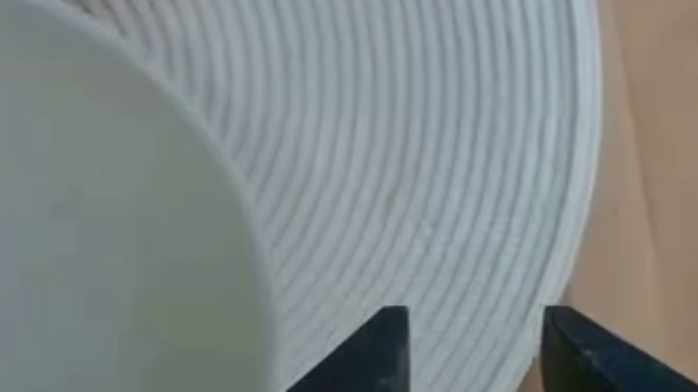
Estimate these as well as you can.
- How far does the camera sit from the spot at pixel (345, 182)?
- The depth is 223 millimetres.
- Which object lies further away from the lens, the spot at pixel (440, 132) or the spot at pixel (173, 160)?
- The farther one is the spot at pixel (440, 132).
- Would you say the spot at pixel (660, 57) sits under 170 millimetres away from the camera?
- no
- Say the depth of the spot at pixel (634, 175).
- The spot at pixel (634, 175) sits about 231 millimetres away.
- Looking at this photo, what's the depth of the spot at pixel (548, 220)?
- It's 228 millimetres away.
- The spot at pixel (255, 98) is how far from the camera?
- Around 221 millimetres.
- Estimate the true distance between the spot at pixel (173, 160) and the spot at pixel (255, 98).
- Roughly 68 millimetres.
